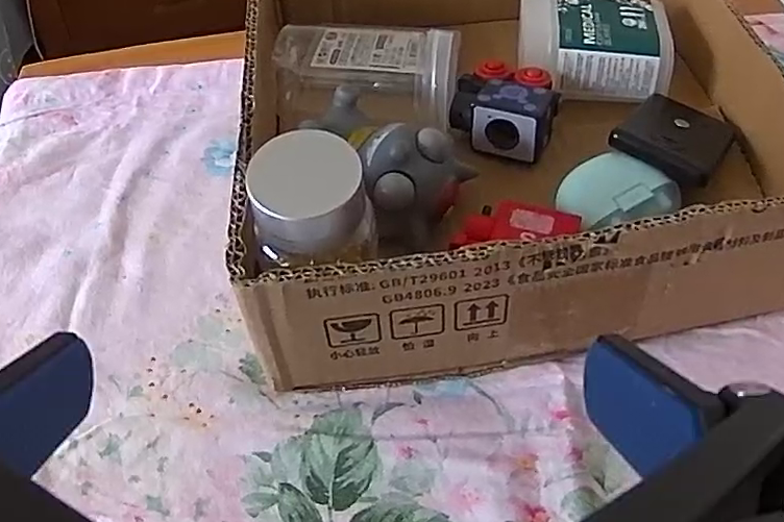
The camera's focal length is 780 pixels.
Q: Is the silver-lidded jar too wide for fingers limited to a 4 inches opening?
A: no
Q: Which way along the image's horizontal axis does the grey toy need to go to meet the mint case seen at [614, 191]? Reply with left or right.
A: right
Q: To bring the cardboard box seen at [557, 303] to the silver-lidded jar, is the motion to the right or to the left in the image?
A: left
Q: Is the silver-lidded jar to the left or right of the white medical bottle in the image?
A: left
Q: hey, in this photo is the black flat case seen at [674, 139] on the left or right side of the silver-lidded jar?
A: right
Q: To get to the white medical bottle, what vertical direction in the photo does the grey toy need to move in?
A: up
